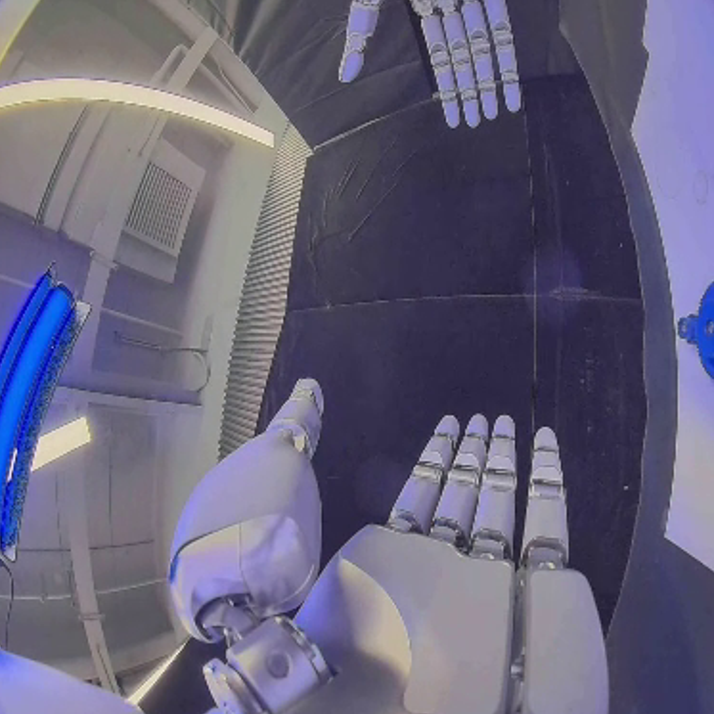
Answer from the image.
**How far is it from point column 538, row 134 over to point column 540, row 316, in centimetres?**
My estimate is 53.1 cm.

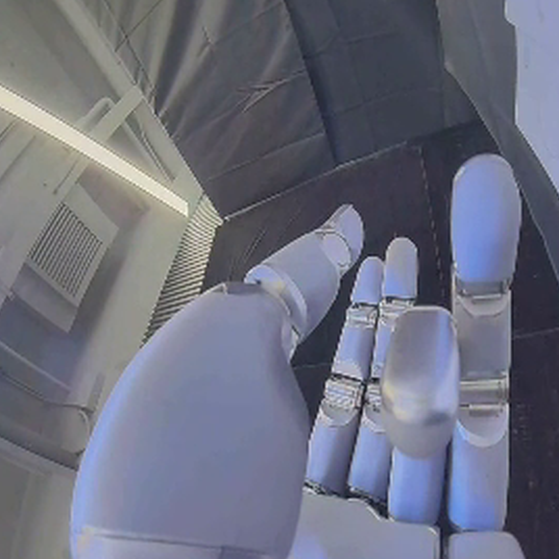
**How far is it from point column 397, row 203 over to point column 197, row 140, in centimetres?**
My estimate is 93.8 cm.

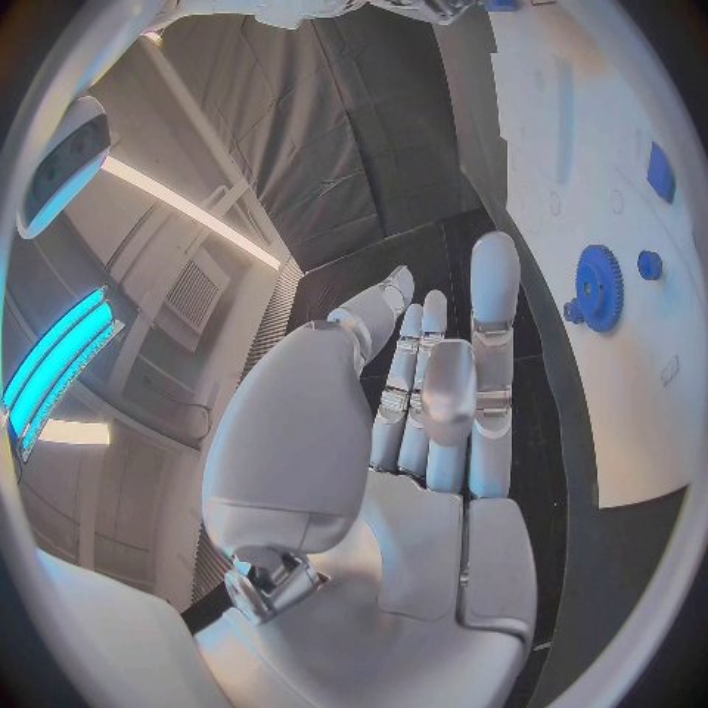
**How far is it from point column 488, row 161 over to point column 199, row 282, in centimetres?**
My estimate is 196.3 cm.

